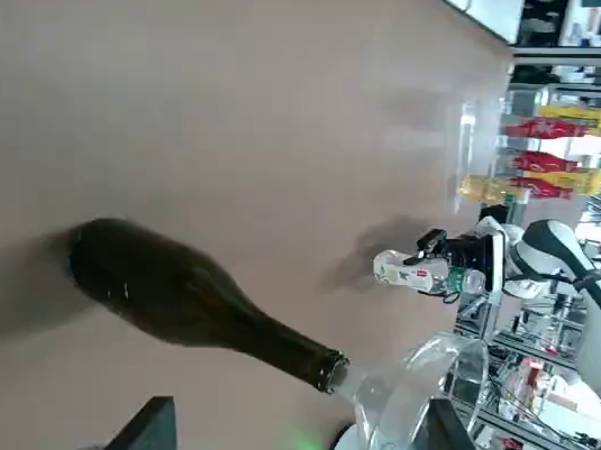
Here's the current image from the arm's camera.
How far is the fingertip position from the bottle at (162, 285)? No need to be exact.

24 cm.

